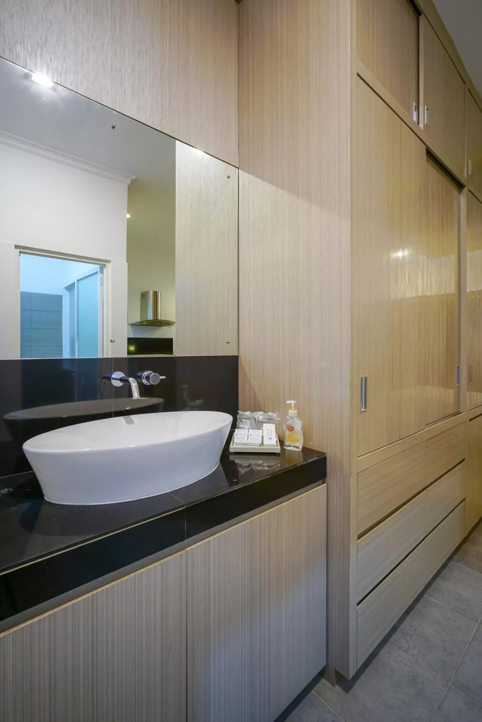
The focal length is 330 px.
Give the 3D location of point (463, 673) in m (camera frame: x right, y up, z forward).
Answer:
(0.81, -1.14, 1.20)

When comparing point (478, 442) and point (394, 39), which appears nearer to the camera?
point (394, 39)

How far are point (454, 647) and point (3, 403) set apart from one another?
6.10ft

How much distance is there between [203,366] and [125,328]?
0.35 m

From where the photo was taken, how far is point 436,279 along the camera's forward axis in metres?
1.54

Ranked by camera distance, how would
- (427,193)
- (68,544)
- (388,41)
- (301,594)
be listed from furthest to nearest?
(427,193) → (388,41) → (301,594) → (68,544)

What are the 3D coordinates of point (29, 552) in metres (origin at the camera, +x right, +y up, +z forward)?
(-0.36, -0.33, 0.57)

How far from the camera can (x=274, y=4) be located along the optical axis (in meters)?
1.27

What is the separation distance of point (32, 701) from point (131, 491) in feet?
1.18

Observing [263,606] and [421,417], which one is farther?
[421,417]

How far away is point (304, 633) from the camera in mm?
1055

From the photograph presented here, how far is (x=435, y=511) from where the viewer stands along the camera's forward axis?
155 cm

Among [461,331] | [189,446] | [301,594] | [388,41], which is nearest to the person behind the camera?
[189,446]

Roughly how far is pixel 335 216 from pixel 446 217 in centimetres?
97

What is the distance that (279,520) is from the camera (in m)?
0.97

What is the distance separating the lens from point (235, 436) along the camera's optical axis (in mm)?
1170

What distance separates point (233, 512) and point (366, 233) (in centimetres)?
95

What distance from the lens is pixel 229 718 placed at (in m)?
0.87

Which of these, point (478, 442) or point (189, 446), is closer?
point (189, 446)

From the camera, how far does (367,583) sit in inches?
44.8

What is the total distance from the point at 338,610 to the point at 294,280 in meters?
1.14

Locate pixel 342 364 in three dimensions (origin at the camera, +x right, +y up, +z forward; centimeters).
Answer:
(32, -1, 106)

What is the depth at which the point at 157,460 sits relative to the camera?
2.50ft
